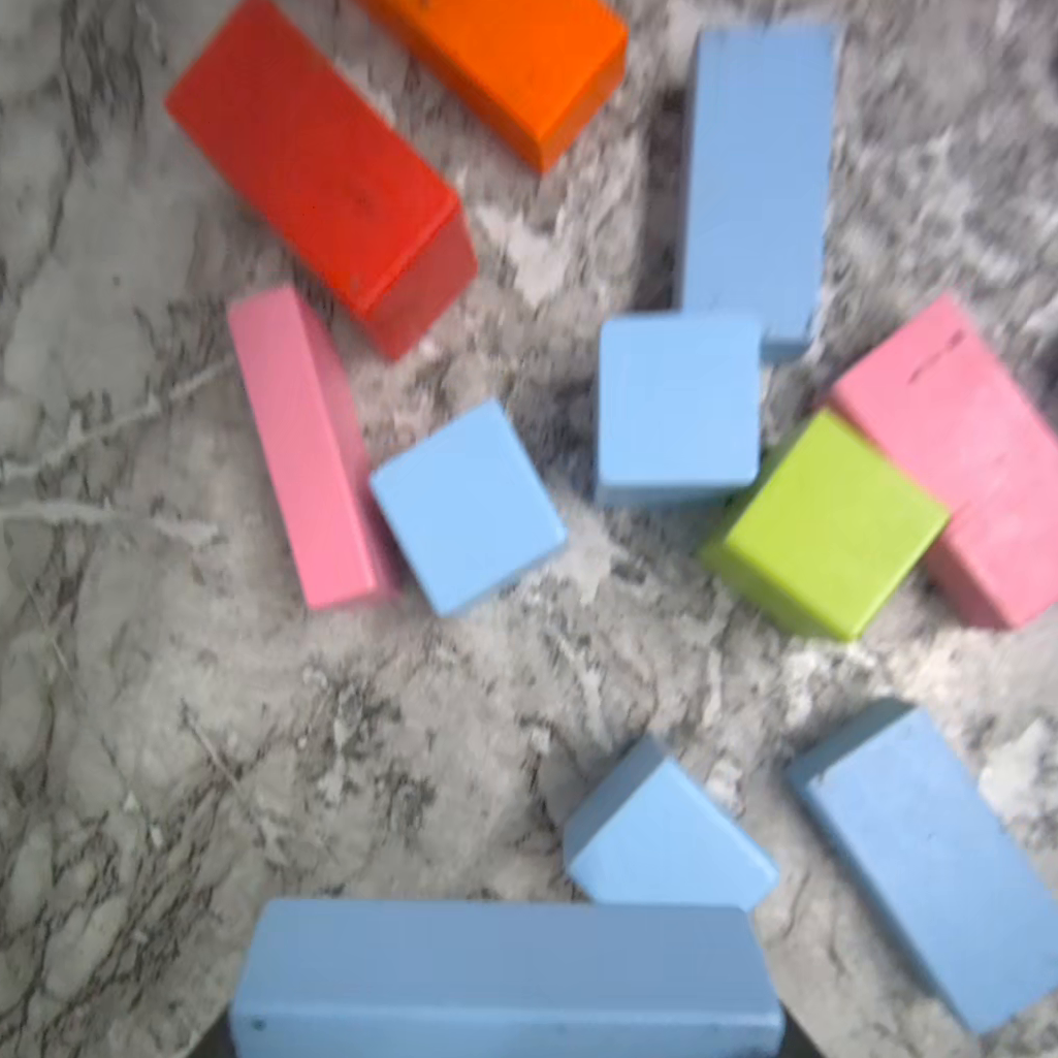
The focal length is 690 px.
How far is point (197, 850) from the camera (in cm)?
16.8
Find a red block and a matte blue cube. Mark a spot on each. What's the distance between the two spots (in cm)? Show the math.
Red block: at (283, 126), depth ~ 13.3 cm
Matte blue cube: at (889, 793), depth ~ 13.9 cm
Difference in the image plane ~ 17.1 cm
Depth difference = 13.9 - 13.3 = 0.6 cm
Total distance = sqrt(difference in the image plane**2 + depth difference**2) = sqrt(17.1**2 + 0.6**2) = 17.1 cm
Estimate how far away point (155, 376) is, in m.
0.166
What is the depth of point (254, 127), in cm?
13.4
